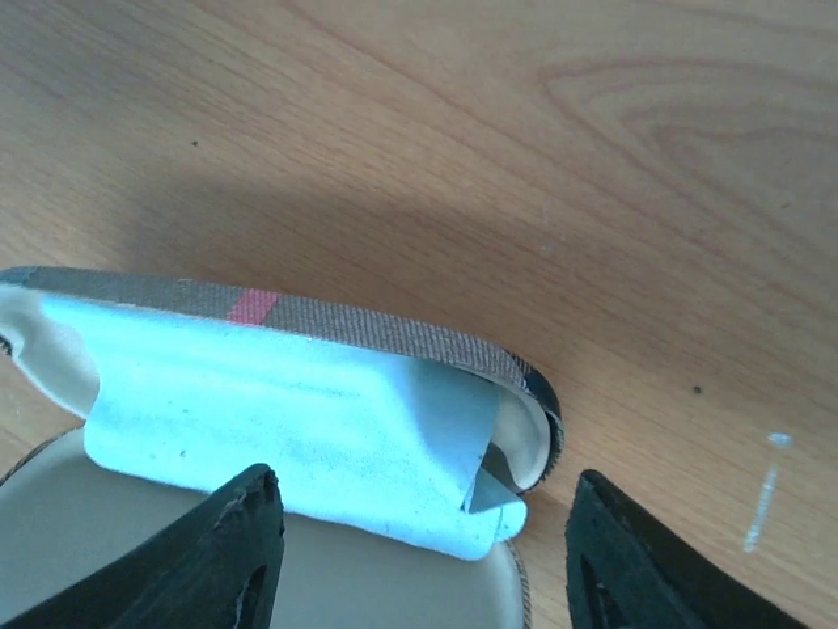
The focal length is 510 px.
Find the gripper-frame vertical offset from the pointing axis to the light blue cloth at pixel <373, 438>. down 2.3 cm
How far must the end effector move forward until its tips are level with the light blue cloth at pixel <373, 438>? approximately 3.9 cm
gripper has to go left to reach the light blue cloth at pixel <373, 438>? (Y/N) Y
